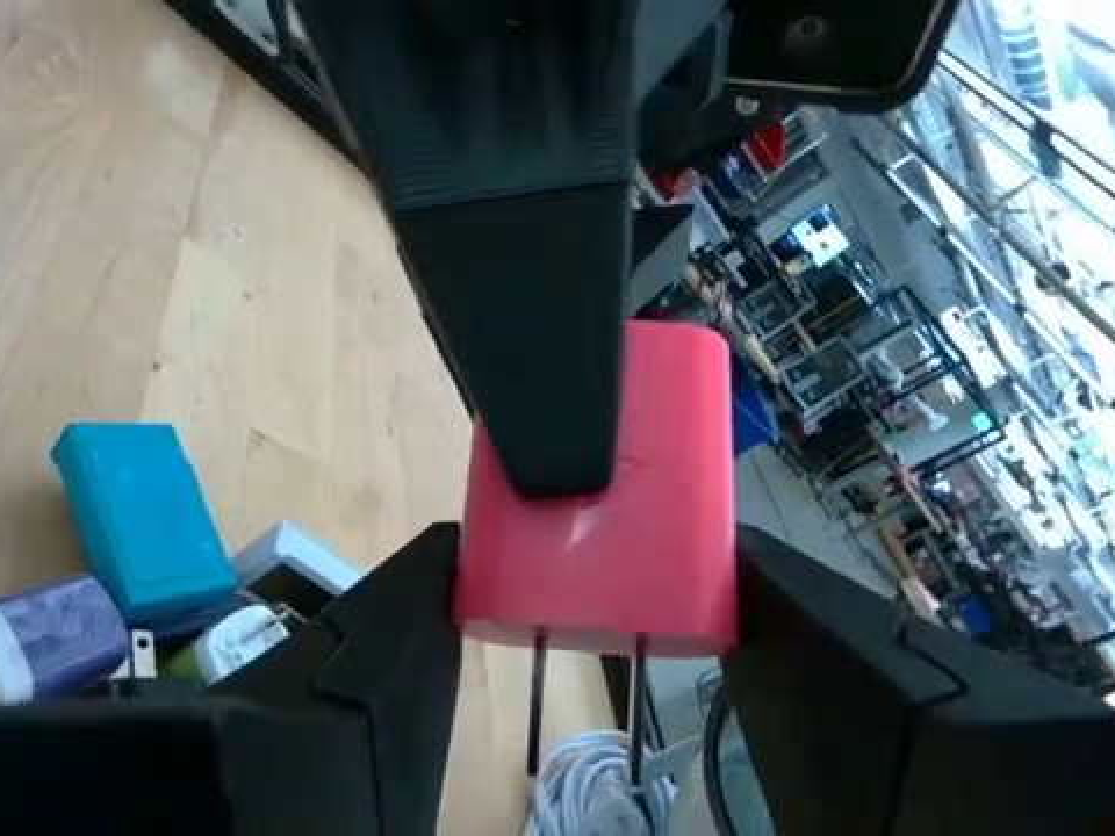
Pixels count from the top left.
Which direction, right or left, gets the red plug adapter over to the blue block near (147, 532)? left
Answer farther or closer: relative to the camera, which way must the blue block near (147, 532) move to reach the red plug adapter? closer
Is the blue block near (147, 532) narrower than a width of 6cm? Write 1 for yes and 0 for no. 1
